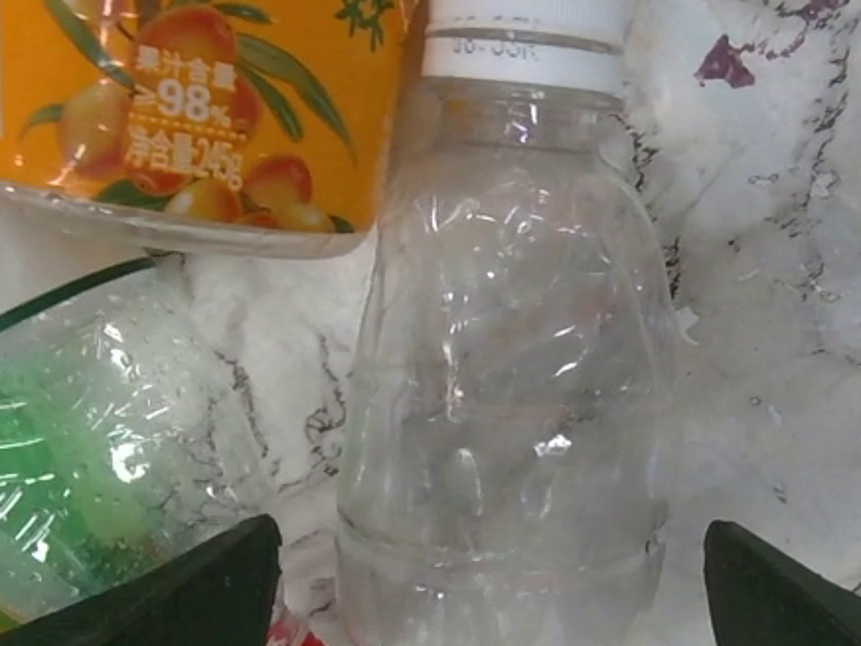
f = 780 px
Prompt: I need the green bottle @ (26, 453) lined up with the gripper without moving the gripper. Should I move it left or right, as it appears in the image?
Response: right

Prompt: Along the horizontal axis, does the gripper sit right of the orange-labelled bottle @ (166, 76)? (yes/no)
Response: Yes

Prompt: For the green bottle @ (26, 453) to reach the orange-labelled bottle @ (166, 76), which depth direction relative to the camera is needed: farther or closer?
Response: closer

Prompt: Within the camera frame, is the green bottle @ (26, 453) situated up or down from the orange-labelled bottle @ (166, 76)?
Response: down

